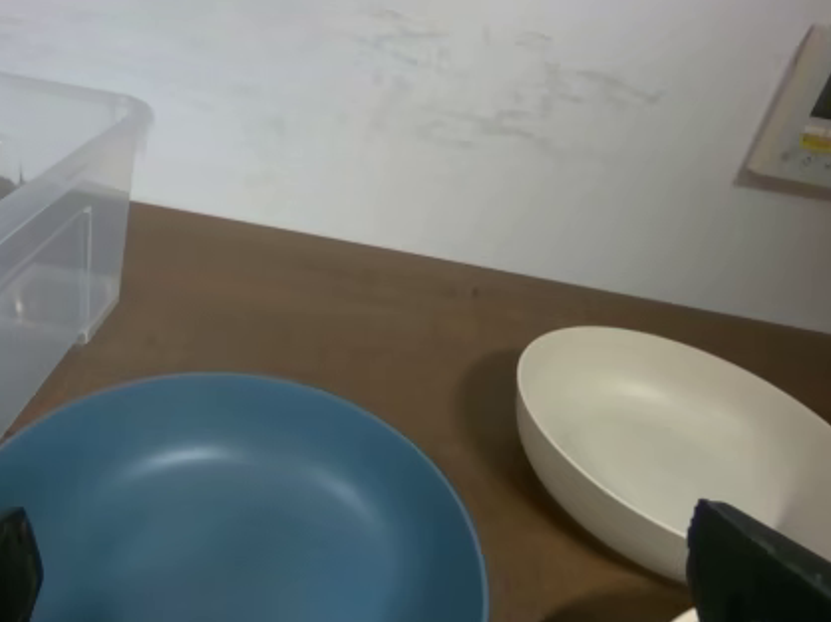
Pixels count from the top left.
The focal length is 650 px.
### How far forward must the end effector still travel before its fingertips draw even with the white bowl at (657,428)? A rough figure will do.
29 cm

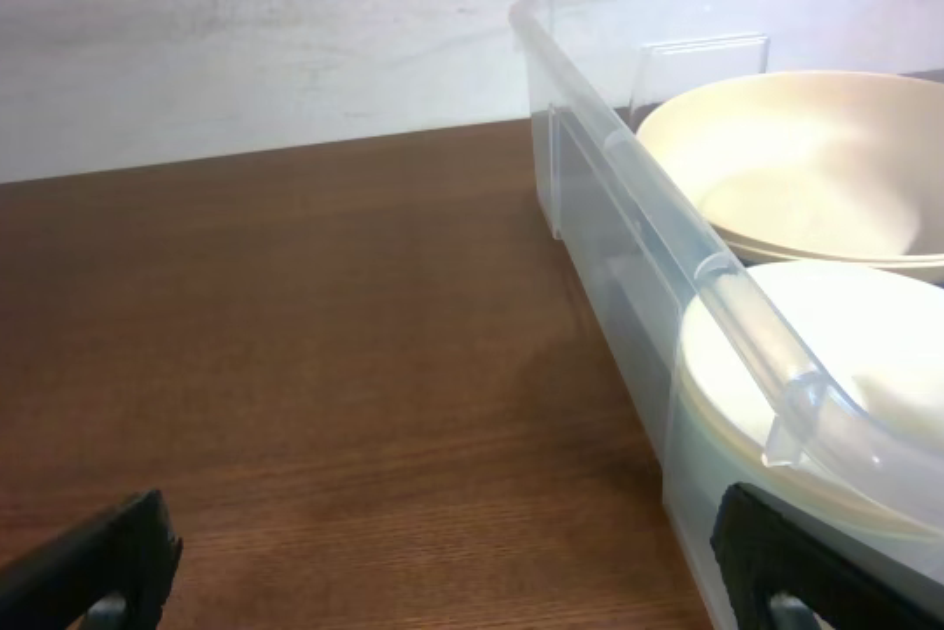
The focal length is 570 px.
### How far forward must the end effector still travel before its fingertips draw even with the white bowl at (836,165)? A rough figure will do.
30 cm

